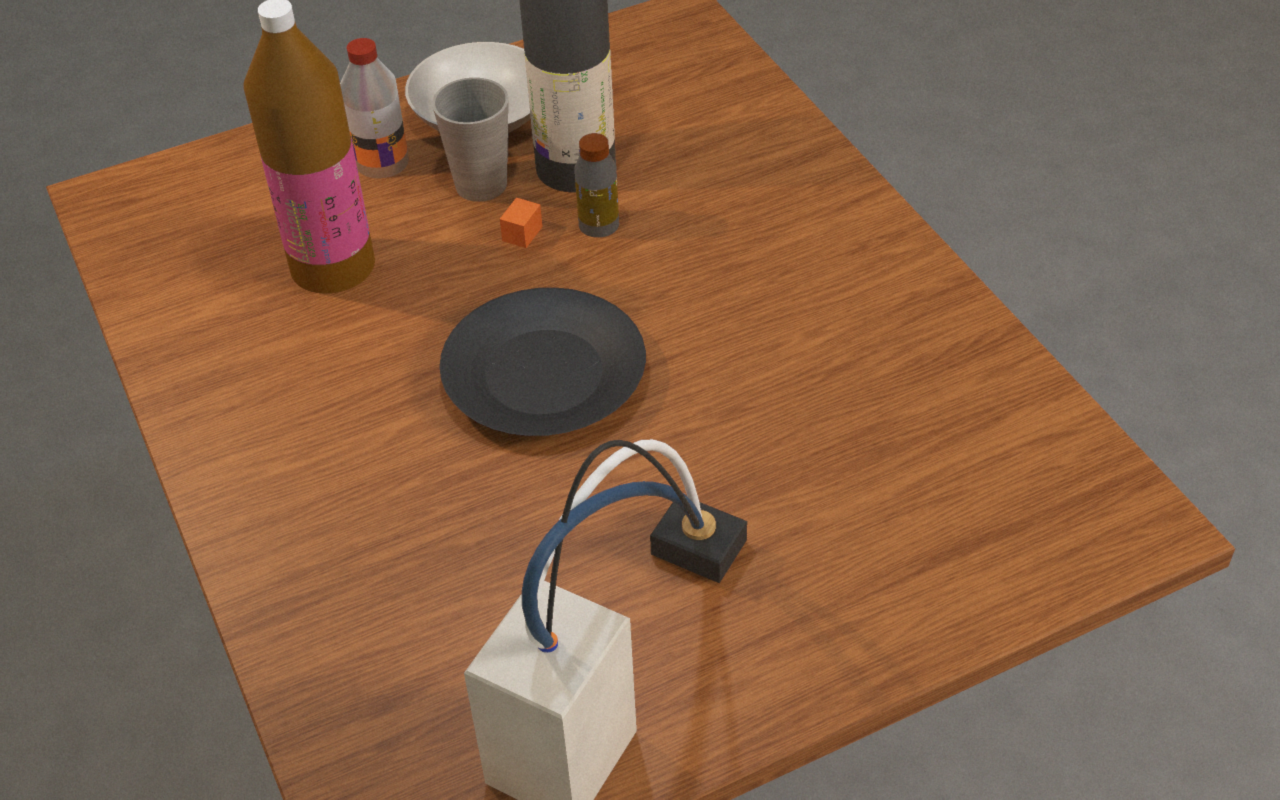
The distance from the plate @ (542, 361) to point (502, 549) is 0.7 ft.
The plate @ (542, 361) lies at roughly 5.2 ft from the camera.
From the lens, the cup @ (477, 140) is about 5.6 ft away.
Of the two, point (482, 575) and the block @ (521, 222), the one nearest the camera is point (482, 575).
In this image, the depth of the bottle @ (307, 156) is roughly 5.1 ft.
